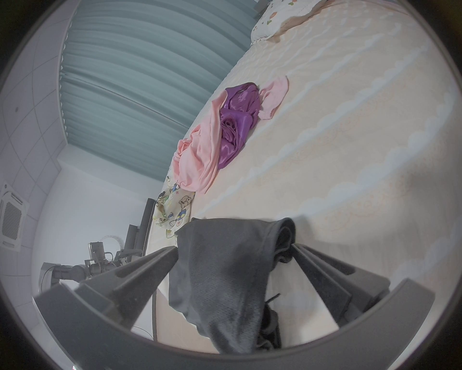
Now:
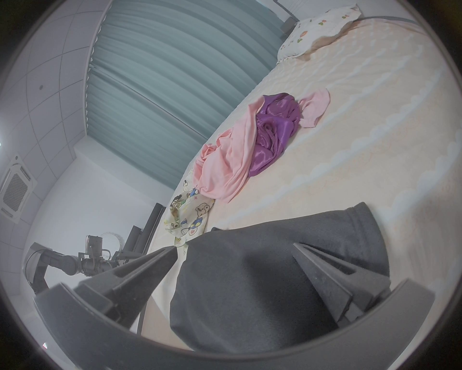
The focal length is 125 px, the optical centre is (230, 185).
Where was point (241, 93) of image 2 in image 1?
[218, 78]
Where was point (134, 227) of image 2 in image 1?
[130, 226]
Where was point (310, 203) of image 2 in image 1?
[259, 193]
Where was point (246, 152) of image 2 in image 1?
[212, 147]
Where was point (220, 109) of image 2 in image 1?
[198, 97]
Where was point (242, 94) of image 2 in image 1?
[219, 79]
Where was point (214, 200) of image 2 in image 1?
[193, 192]
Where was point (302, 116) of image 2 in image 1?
[261, 108]
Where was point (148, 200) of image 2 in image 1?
[140, 197]
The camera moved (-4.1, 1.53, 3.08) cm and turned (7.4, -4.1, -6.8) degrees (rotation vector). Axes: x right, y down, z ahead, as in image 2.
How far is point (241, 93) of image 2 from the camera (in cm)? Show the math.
In image 1: (218, 78)
Lens distortion: too large to triangulate
Depth by eye ~ 124.0 cm
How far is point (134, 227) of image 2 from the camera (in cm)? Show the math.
In image 1: (130, 226)
Lens distortion: too large to triangulate
Depth by eye ~ 189.9 cm
